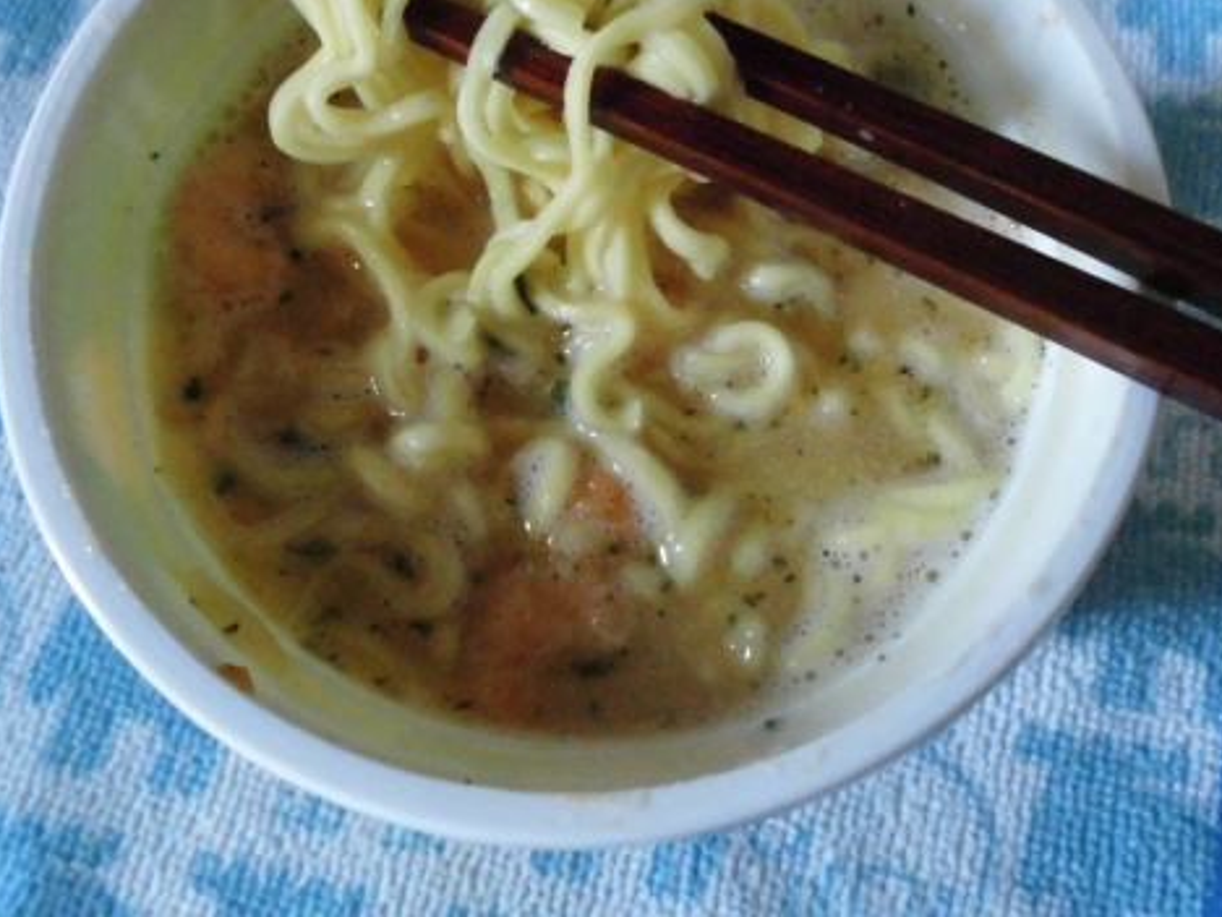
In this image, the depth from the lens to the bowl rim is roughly 24.6 cm.
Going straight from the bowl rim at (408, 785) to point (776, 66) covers 10.3 cm.
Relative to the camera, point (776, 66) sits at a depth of 28.1 cm.
